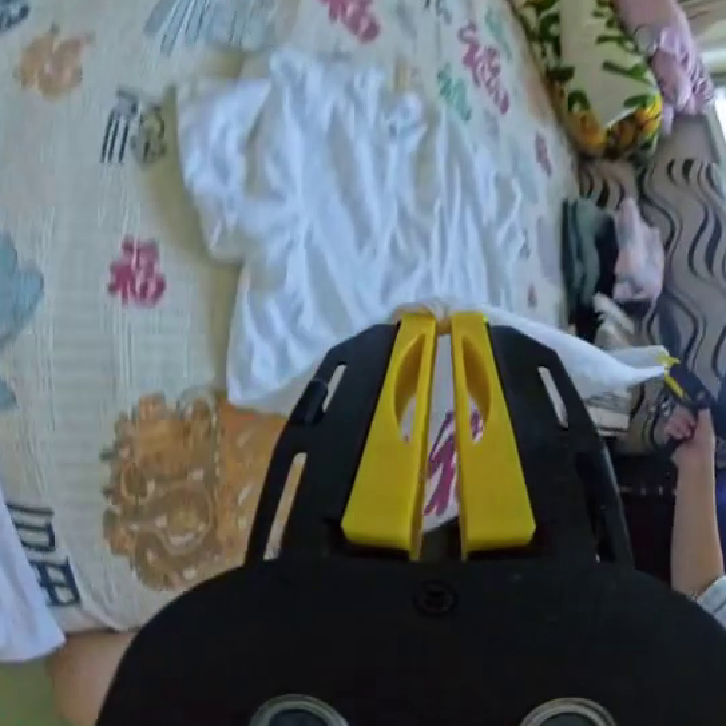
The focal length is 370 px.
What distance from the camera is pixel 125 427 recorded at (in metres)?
0.293

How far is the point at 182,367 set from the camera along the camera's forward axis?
0.328 m

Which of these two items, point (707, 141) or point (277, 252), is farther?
point (707, 141)

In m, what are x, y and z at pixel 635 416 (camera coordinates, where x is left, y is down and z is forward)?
(-0.934, 0.223, 1.080)

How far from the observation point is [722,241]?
85.5cm

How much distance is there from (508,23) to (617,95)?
1.404ft

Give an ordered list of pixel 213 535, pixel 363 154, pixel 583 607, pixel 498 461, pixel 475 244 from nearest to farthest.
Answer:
pixel 583 607 < pixel 498 461 < pixel 213 535 < pixel 363 154 < pixel 475 244

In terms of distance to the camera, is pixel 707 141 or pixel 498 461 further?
pixel 707 141

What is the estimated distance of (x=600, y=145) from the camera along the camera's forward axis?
1054 mm

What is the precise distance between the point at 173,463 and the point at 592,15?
156.2cm

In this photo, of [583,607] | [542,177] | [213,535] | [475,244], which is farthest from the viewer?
[542,177]

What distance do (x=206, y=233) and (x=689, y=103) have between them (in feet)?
5.740

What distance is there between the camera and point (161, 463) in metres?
0.313

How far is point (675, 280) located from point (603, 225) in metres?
0.382

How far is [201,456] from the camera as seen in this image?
33.9 cm

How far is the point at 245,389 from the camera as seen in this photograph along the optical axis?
1.200 ft

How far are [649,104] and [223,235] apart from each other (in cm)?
133.1

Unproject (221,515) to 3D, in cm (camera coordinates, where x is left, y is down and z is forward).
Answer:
(14.1, 14.8, 34.8)

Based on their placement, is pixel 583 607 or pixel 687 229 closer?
pixel 583 607

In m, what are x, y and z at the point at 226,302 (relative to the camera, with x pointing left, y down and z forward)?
(0.133, -0.054, 0.353)

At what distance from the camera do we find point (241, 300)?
1.185 feet

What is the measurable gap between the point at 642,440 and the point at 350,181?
129.0 centimetres

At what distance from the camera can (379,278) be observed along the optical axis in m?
0.466
